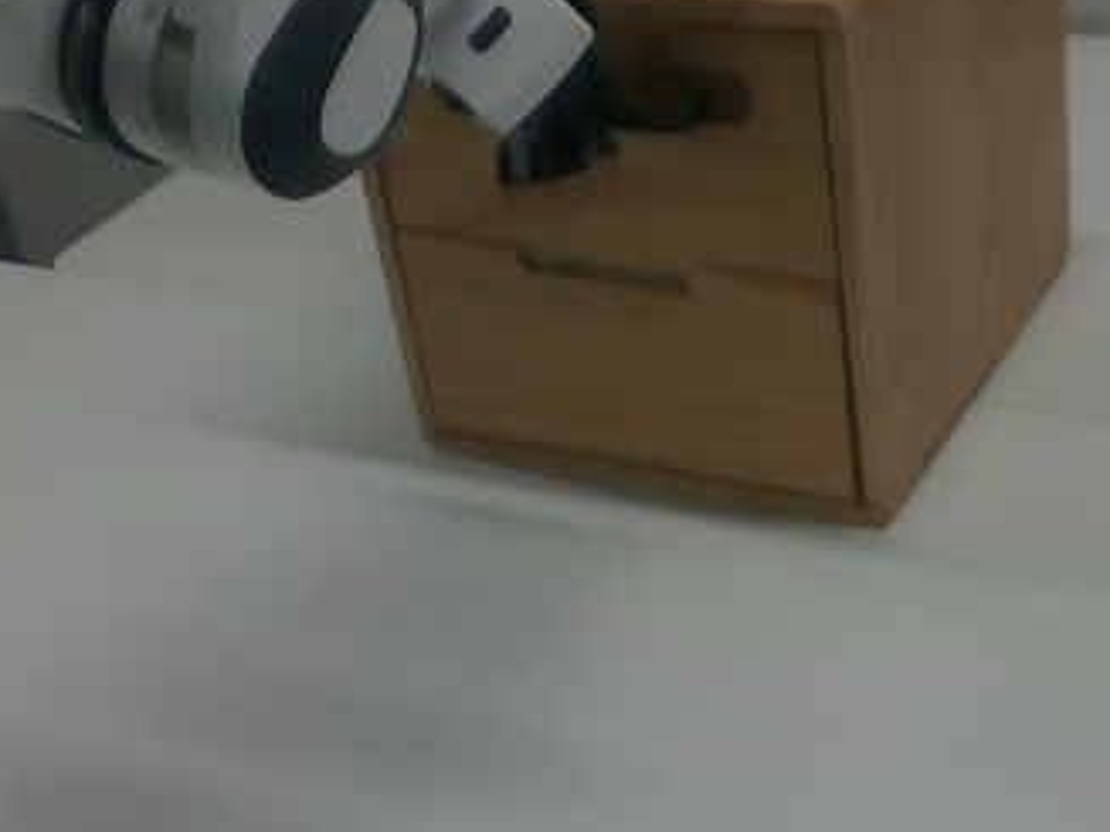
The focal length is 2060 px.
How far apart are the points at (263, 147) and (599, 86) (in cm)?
32.4
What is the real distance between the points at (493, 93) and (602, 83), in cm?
21.0
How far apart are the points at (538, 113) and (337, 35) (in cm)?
21.5
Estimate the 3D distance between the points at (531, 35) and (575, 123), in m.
0.157
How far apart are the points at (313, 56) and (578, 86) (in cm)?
31.6
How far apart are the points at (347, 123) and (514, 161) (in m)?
0.190
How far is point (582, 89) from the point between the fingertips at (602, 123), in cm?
2.1
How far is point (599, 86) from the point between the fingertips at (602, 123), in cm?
2.2
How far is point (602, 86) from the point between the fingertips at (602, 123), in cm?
2.2
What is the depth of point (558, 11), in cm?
91.1
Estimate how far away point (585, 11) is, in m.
1.088
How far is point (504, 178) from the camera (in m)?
1.039
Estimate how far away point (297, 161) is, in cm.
84.3
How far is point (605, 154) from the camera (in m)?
1.119
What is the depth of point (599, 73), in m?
1.105
